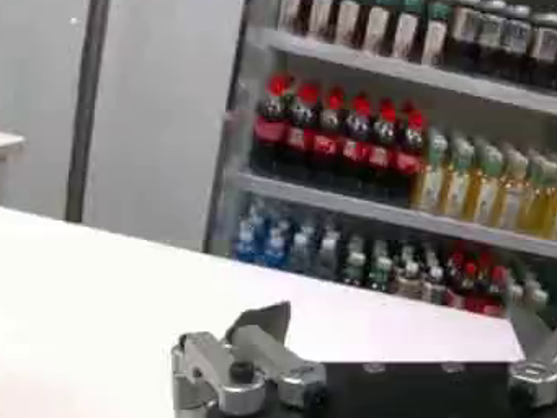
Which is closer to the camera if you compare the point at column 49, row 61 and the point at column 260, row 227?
the point at column 260, row 227

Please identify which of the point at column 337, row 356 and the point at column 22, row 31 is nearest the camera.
the point at column 337, row 356

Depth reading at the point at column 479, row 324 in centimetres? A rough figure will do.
63 cm

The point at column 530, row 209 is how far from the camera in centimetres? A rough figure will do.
133 cm

